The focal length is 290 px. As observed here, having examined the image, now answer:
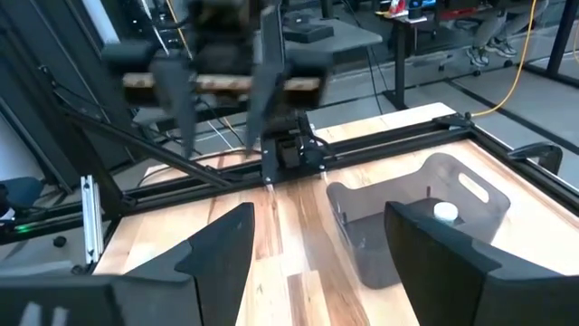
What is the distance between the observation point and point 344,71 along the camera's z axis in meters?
3.386

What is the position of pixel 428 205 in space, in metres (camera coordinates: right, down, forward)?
(0.207, 0.067, 0.459)

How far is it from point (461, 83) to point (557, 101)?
770 mm

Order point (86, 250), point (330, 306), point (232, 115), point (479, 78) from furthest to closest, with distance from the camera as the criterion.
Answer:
point (479, 78)
point (232, 115)
point (86, 250)
point (330, 306)

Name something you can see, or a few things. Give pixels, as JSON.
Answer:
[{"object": "grey bin", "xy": [369, 249]}]

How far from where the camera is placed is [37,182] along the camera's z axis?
1.553 m

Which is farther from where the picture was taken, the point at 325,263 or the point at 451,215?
the point at 325,263

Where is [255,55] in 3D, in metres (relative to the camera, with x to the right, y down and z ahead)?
(-0.036, -0.093, 0.255)

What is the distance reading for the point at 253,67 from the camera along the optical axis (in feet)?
0.836

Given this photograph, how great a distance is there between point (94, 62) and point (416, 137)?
2.886 m

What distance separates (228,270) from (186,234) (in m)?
0.469

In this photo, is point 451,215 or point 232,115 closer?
point 451,215

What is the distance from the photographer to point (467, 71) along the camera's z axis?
296.2 centimetres

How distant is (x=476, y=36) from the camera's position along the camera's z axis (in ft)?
9.748

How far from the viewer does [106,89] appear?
103.18 inches

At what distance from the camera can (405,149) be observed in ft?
1.910

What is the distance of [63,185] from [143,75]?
8.799ft

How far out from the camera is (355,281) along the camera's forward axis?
374 millimetres
